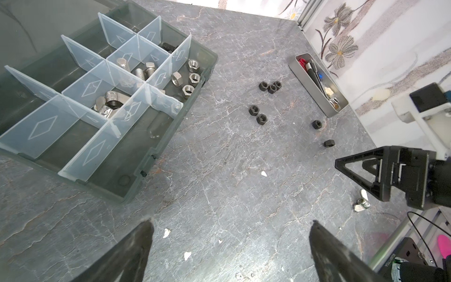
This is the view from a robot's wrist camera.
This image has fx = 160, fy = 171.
Which side of the fingers is the black hex nut seen at (x=254, y=110) on, and how far over, in cm?
6.0 right
distance left right from fingers to the tool tray seen at (x=99, y=153), in cm?
17.1 left
Distance the end effector must still advance to draw even with the black hex nut seen at (x=254, y=110), in cm? Just the number.
29.3
